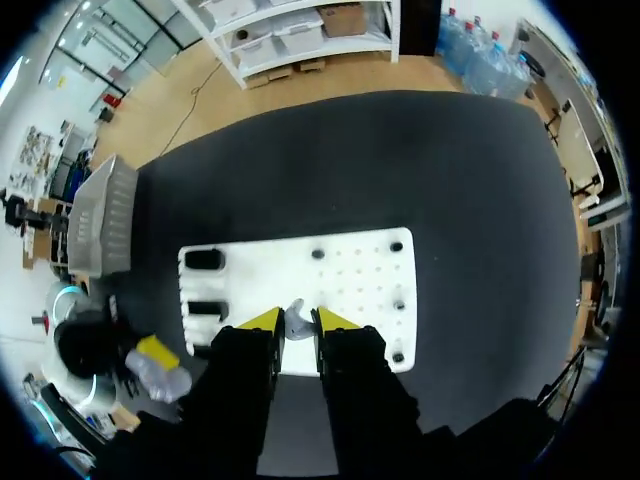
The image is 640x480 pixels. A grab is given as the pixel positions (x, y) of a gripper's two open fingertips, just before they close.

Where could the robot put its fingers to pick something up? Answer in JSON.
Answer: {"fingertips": [[209, 241], [209, 279]]}

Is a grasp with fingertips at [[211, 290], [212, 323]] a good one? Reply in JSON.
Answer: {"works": true}

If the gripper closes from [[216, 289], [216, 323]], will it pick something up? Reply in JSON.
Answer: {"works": true}

